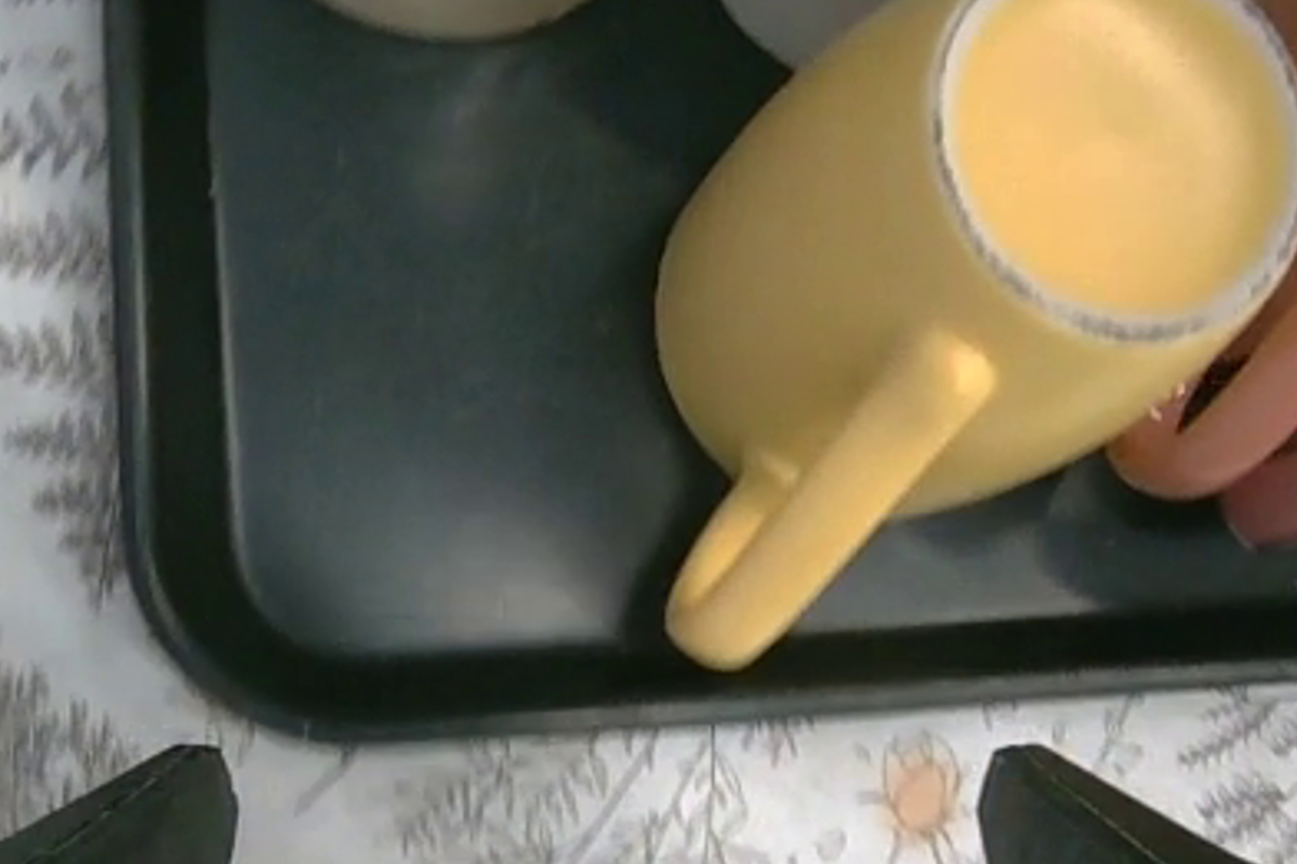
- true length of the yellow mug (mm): 116
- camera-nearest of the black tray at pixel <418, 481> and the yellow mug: yellow mug
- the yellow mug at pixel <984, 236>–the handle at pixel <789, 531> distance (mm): 54
